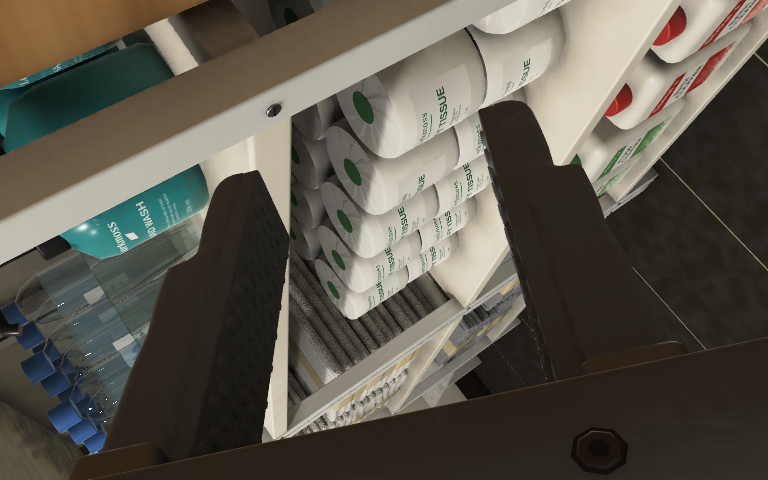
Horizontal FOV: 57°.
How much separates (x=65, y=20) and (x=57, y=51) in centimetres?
1.5

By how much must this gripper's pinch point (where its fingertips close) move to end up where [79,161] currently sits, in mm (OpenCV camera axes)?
(-119, -17, 122)

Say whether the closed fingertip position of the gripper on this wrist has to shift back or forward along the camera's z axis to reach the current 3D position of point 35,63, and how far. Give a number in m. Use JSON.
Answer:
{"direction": "forward", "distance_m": 0.111}

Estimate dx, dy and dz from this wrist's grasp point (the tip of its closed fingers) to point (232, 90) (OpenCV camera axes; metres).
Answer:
(-0.063, -0.050, 0.146)

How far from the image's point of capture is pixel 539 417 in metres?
0.065

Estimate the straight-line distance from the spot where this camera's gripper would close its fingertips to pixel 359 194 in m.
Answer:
0.601

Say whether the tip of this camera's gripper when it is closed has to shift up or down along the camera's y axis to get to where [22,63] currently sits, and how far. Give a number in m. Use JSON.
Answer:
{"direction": "up", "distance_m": 0.052}

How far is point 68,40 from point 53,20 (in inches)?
0.48

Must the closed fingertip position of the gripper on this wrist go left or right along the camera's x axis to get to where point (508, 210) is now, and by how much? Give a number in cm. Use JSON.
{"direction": "right", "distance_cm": 2.2}

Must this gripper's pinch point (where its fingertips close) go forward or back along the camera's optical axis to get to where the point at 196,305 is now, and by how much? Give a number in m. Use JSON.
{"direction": "back", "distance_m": 0.037}

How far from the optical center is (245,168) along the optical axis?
1.182ft

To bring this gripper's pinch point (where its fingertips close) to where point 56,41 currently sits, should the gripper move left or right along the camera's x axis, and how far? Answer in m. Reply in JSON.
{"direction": "left", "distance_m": 0.121}

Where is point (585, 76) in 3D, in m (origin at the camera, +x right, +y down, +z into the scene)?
(0.194, -0.157, 0.675)

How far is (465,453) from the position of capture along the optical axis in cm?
6.4

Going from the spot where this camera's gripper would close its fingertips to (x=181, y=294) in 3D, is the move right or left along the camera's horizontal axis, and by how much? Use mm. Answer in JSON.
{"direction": "left", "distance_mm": 34}

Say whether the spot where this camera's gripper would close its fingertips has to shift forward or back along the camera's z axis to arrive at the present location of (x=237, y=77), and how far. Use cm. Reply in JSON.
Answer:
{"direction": "forward", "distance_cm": 14.9}

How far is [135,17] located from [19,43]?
0.044 m

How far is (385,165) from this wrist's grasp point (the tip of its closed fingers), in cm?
54.1

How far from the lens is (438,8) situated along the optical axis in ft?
1.101

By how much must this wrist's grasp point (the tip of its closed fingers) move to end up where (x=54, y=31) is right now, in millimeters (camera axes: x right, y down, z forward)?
(-120, -63, 104)
